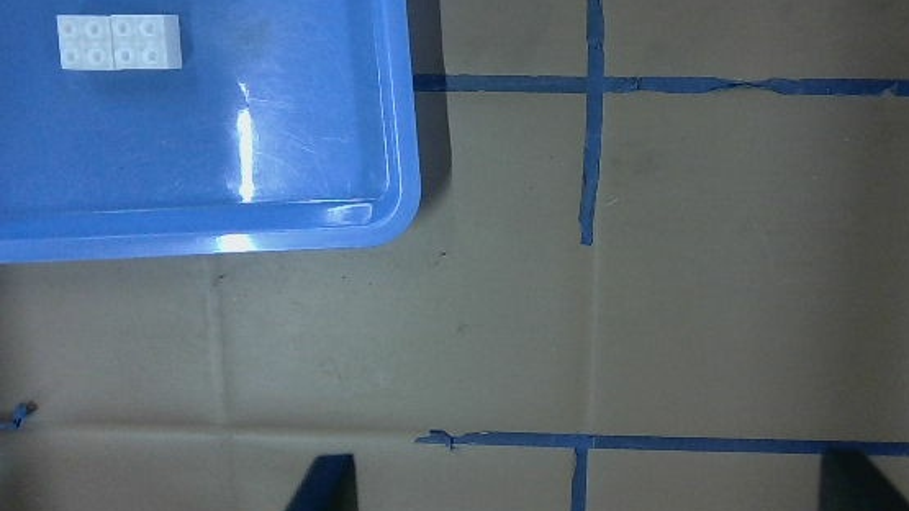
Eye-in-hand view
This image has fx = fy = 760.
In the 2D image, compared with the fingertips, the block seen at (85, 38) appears higher.
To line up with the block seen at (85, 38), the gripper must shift left.
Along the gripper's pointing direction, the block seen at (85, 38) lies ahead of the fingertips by 11.8 inches.
